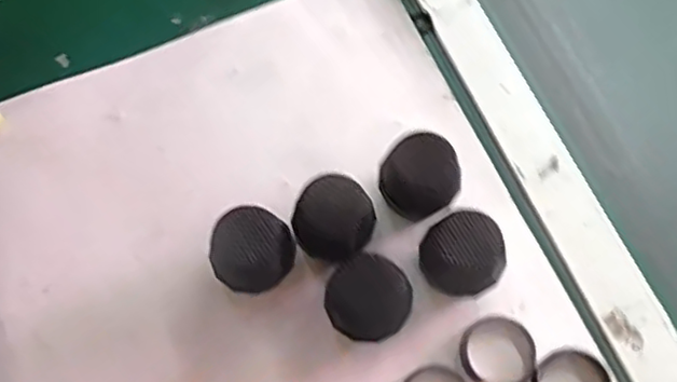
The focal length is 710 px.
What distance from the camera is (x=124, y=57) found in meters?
0.502

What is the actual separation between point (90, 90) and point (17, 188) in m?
0.082

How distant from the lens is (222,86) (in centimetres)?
48.4

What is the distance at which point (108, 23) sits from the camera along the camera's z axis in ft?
1.671

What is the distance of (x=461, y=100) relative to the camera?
47.3 centimetres

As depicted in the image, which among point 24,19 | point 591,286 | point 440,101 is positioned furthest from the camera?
point 24,19

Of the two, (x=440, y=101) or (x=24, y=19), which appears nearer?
(x=440, y=101)

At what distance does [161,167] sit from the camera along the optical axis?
0.471 meters

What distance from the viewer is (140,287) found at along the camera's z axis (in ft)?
1.454

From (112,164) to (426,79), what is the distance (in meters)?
0.218

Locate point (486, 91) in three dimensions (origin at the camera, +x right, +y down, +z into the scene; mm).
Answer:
(100, -67, 476)

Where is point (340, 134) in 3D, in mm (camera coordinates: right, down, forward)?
(1, -37, 465)

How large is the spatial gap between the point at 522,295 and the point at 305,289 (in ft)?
0.433

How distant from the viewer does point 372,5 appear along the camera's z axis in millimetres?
501

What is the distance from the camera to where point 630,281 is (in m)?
0.430

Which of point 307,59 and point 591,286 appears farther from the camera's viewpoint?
point 307,59

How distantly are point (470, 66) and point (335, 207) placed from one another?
153mm

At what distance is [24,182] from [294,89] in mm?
190

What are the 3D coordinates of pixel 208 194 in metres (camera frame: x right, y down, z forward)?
(-0.084, 0.002, 0.459)

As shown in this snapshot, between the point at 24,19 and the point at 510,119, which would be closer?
the point at 510,119

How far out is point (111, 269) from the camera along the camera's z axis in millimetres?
447

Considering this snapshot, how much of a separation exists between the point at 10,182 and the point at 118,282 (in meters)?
0.104

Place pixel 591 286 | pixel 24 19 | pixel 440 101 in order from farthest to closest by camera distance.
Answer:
1. pixel 24 19
2. pixel 440 101
3. pixel 591 286
